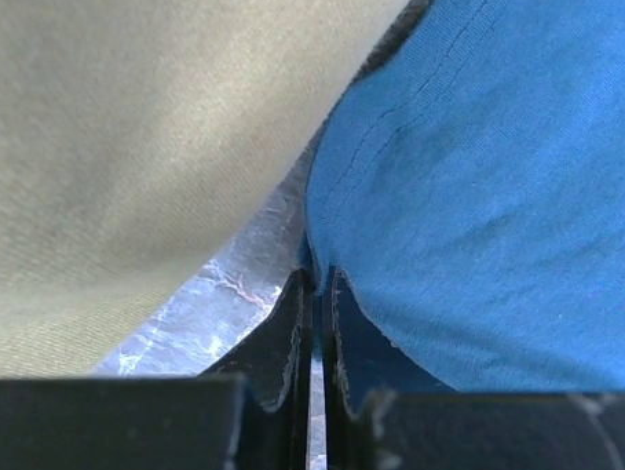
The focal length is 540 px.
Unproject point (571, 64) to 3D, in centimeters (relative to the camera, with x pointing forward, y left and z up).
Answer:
(13.4, -6.6, 4.3)

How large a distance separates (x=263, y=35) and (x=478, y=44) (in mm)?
87

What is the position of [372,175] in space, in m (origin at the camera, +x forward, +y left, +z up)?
(0.146, -0.016, 0.016)

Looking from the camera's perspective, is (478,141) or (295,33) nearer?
(295,33)

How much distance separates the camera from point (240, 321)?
0.16m

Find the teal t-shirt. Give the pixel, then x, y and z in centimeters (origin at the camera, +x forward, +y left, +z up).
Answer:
[566,160], at (14.5, -6.9, 2.0)

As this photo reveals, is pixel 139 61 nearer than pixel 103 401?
No

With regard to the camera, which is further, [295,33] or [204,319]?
[204,319]

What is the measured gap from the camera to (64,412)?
0.03 m

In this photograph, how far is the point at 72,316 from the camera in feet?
0.27

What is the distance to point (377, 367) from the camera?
83mm

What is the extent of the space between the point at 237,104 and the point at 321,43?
0.53 inches

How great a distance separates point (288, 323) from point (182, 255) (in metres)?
0.03

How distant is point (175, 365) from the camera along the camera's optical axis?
0.16 meters

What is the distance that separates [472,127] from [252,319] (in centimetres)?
8.2

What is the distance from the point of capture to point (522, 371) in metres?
0.17

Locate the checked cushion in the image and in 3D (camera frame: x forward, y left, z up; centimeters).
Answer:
(84, 64), at (5.1, 2.2, 1.6)

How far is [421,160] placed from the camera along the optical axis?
14.4 centimetres

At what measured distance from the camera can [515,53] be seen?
0.13m
